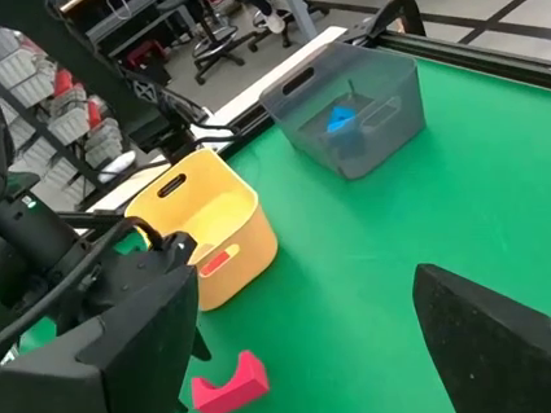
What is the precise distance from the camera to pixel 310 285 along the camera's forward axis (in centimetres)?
42.3

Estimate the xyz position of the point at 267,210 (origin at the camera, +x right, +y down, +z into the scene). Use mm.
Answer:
(-10, 5, 531)

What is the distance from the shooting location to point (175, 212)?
1.791 ft

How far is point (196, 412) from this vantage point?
1.258 feet

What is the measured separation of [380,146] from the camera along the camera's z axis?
0.47m

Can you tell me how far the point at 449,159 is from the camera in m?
0.45

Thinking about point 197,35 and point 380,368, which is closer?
point 380,368

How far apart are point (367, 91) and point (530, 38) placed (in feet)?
5.37

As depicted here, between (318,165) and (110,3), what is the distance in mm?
3184

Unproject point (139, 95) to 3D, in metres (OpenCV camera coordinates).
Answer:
(-0.183, -0.150, 0.554)

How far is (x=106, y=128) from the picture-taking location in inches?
94.45

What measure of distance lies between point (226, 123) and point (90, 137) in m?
1.94

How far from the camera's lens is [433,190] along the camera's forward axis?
0.43 meters

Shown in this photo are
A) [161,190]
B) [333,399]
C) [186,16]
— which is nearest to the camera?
[333,399]

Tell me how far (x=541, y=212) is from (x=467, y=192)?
68 millimetres

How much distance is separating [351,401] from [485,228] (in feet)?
0.63

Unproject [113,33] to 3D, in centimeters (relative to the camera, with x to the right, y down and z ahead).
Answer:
(-123.9, -132.6, 313.3)

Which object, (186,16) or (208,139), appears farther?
(186,16)

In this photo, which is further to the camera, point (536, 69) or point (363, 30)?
point (363, 30)

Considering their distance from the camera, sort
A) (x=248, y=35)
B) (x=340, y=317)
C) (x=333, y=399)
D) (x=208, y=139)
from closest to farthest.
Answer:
1. (x=333, y=399)
2. (x=340, y=317)
3. (x=208, y=139)
4. (x=248, y=35)

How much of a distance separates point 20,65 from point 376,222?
2077 millimetres

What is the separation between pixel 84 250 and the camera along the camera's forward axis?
11.38 inches

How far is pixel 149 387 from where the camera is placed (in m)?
0.07
